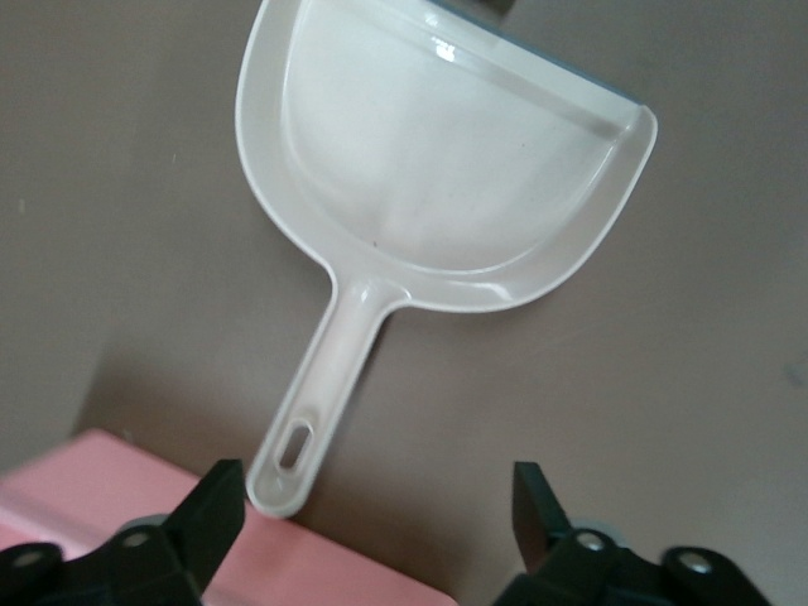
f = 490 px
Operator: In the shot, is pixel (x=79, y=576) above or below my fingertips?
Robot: below
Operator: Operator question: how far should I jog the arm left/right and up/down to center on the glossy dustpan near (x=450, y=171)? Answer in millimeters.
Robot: 36 to the right / 135 up
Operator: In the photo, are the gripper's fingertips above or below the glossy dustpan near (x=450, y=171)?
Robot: below
